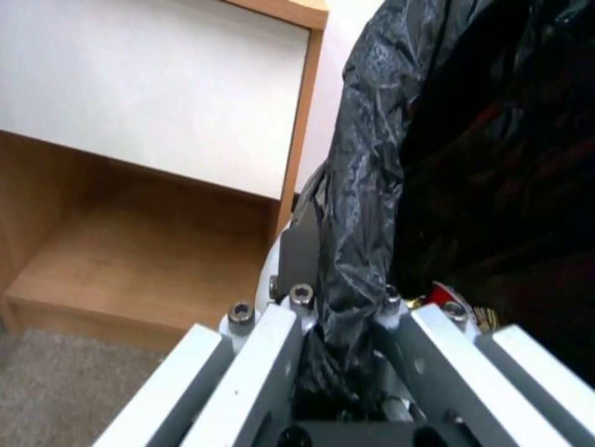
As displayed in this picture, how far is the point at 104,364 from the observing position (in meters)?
0.464

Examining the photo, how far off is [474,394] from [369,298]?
0.109 feet

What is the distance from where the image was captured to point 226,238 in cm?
59.8

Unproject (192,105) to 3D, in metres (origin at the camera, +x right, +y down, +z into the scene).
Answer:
(-0.104, -0.089, 0.303)

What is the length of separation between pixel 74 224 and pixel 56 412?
0.777 feet

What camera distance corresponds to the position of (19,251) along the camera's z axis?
0.440 metres

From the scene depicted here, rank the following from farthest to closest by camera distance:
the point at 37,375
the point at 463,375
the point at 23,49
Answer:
1. the point at 37,375
2. the point at 23,49
3. the point at 463,375

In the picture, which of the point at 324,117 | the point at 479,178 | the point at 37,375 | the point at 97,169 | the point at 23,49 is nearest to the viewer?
the point at 479,178

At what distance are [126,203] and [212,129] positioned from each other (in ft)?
1.240

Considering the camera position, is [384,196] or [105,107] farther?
[105,107]

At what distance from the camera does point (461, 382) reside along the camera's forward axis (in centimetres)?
7.0

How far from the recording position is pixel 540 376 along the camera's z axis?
70mm

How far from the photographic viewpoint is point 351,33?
2.086ft

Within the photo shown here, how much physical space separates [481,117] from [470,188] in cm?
3.5

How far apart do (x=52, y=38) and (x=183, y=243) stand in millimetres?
329

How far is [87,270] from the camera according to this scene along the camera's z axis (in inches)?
18.88

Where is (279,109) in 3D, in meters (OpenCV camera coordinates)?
(-0.017, -0.086, 0.307)

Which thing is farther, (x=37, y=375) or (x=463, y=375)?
(x=37, y=375)

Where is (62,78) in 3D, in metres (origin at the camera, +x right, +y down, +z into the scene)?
(-0.225, -0.105, 0.290)

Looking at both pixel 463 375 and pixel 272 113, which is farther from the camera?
pixel 272 113

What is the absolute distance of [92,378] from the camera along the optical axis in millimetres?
448

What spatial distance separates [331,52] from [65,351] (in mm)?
638

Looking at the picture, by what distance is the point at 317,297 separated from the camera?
0.104 metres
